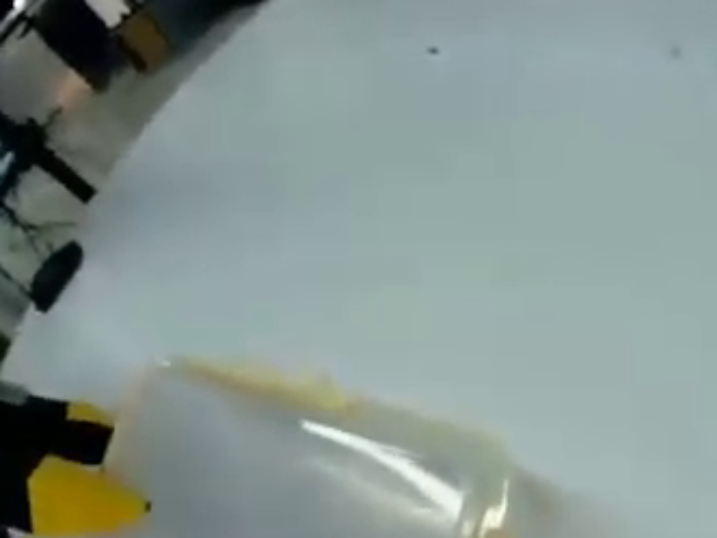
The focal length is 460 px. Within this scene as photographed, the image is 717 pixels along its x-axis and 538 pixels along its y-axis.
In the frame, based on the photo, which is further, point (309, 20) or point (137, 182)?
point (309, 20)

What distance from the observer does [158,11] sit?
154.56 inches

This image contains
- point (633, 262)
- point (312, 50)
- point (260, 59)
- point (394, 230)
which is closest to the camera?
point (633, 262)

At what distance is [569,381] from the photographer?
0.181m

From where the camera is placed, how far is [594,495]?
14.9 cm

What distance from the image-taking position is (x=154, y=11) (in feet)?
12.797

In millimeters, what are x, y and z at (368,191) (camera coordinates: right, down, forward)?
(6, -53, 310)

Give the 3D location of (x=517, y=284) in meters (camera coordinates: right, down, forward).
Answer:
(0.079, 0.006, 0.220)

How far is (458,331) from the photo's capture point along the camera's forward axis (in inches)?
8.65

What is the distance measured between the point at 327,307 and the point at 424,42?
302 millimetres

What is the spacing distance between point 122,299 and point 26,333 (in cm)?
25.6

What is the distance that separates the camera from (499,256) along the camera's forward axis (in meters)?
0.235

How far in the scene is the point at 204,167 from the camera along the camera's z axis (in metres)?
0.456

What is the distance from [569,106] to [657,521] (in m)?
0.261

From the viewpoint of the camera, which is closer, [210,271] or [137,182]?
[210,271]

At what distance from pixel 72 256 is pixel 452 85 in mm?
472

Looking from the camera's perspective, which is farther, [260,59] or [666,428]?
[260,59]

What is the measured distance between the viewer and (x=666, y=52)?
28.0 centimetres

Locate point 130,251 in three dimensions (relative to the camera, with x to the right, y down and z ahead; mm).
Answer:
(-236, -28, 437)

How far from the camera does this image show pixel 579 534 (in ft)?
0.466

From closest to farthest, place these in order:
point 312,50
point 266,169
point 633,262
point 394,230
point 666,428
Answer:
1. point 666,428
2. point 633,262
3. point 394,230
4. point 266,169
5. point 312,50

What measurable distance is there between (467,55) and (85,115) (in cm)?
559.5

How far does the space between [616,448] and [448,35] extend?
395mm
